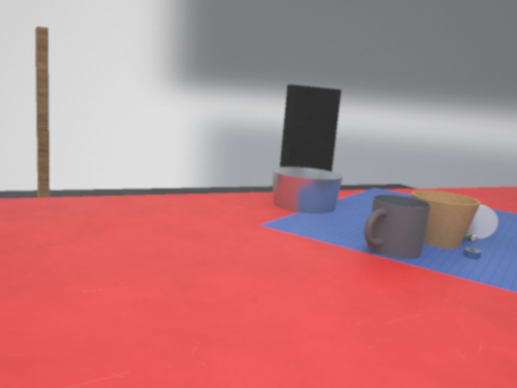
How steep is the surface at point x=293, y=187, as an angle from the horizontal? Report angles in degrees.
84
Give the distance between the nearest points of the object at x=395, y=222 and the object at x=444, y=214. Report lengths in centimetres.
1.7
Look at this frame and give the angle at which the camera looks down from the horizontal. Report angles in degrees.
12
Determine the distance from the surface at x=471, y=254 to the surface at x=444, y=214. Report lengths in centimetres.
6.4
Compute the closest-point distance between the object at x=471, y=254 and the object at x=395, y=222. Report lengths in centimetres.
6.2
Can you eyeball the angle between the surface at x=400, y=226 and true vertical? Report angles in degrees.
1
